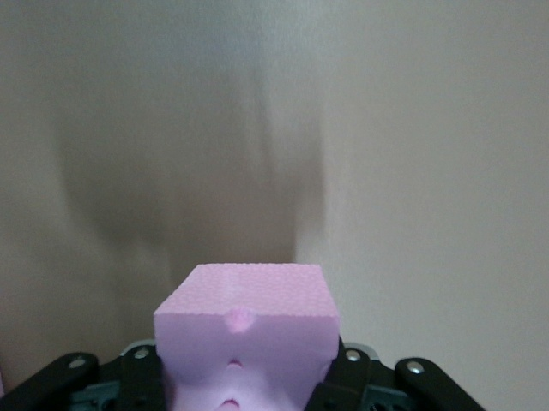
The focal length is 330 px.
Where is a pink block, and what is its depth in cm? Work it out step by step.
Location: (246, 333)
Edge pixels: (156, 337), (338, 337)
Span in pixels = 338 - 156 = 182 px
Actual span ~ 5.7 cm
Distance from the camera = focal length * actual span / span in pixels = 330 * 5.7 / 182 = 10.3 cm
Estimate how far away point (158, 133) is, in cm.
18.1
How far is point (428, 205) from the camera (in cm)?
20.3
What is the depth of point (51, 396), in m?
0.088
